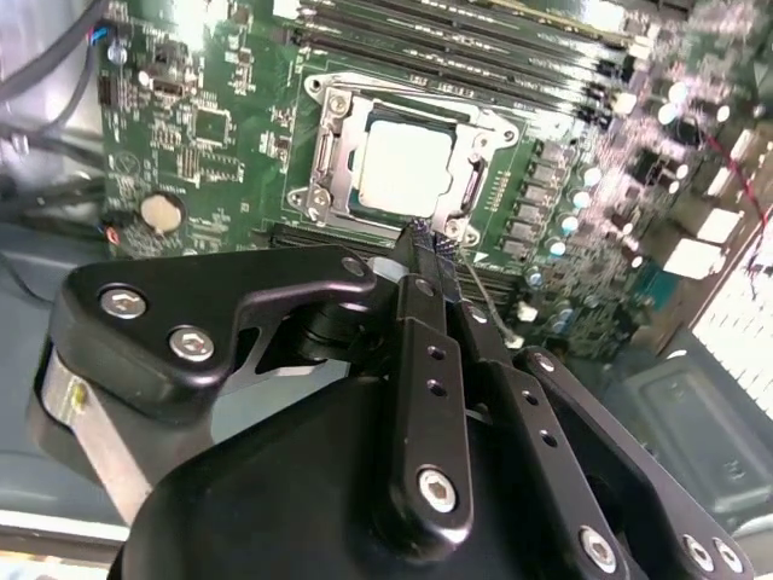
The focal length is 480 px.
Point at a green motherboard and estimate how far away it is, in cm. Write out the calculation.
Location: (538, 127)
Opposite edges: (109, 178), (731, 178)
Size in pixels = 731 − 109 = 622 px
Actual size ≈ 30.4 cm
Depth = focal length × actual size ÷ size in pixels = 480 × 30.4 ÷ 622 = 23.5 cm
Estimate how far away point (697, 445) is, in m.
0.203
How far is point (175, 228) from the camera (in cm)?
25.3
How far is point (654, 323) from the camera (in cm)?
26.4
